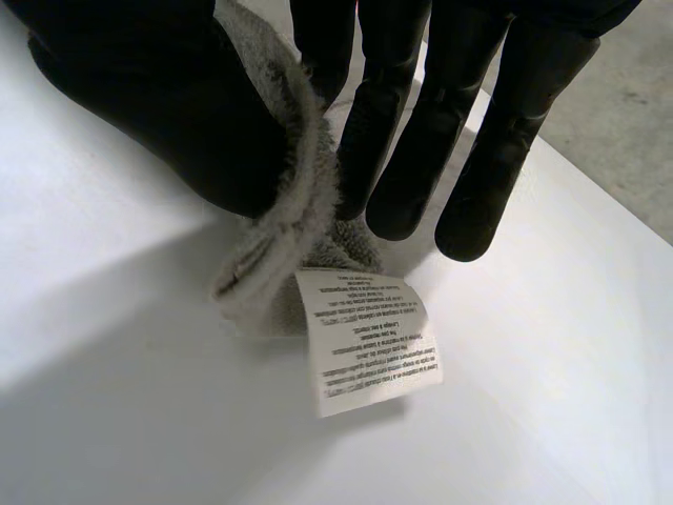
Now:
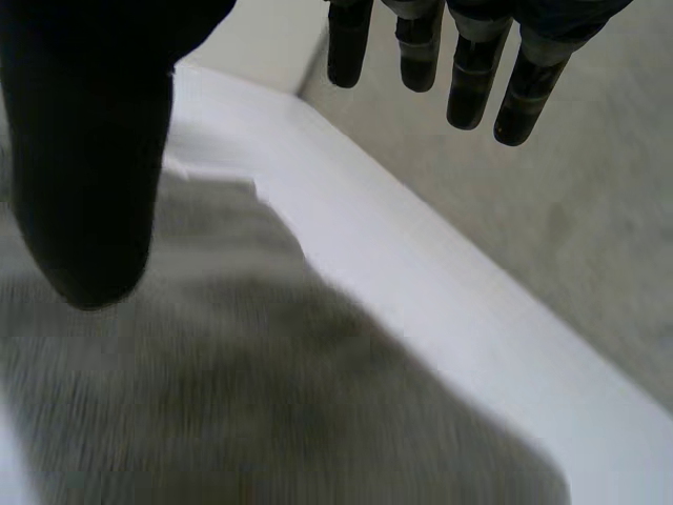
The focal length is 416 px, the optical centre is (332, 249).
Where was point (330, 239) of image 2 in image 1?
out of view
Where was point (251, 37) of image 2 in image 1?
out of view
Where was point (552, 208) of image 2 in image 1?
out of view
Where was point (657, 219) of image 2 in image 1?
out of view
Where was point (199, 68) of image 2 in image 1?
out of view
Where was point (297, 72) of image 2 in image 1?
out of view
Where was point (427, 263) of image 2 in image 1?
out of view
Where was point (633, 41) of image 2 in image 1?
out of view
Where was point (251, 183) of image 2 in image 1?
out of view
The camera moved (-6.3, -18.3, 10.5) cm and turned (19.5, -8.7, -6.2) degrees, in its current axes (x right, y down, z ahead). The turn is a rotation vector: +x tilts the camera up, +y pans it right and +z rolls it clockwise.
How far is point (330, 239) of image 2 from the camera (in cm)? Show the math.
Same point in image 1: out of view, so can't triangulate
Estimated depth ≈ 41.4 cm
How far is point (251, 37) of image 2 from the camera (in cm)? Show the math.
Same point in image 1: out of view, so can't triangulate
Estimated depth ≈ 76.9 cm
